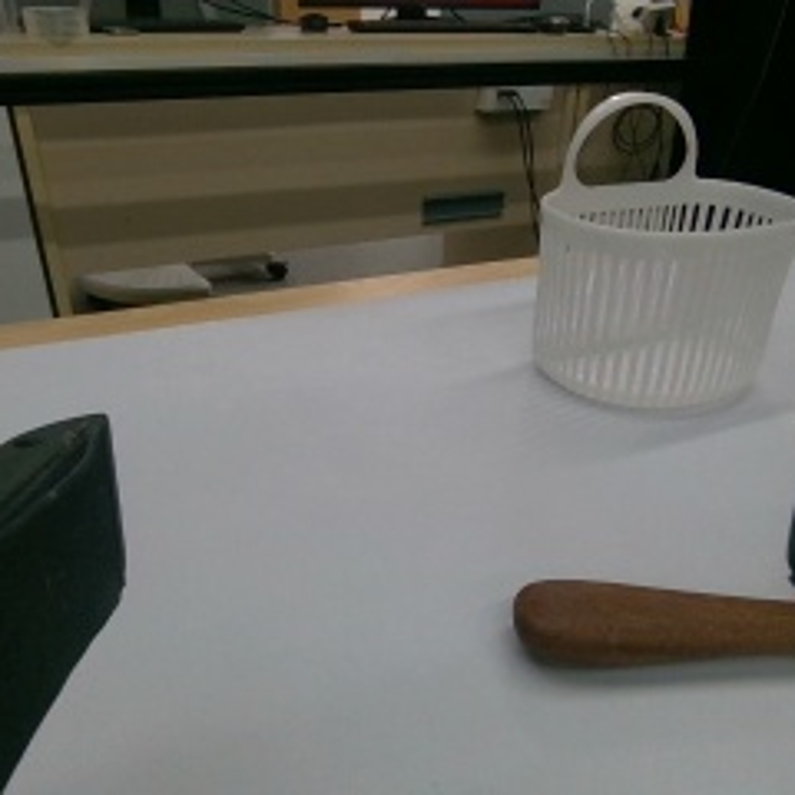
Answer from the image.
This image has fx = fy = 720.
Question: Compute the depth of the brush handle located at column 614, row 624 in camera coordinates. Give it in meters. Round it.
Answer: 0.22 m

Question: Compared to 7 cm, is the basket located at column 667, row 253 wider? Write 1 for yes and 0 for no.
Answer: 1

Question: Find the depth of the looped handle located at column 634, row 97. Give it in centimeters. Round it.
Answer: 38 cm

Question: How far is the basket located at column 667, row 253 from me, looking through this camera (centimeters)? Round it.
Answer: 32 cm

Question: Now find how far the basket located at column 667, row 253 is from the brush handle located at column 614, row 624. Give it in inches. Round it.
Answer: 7 in

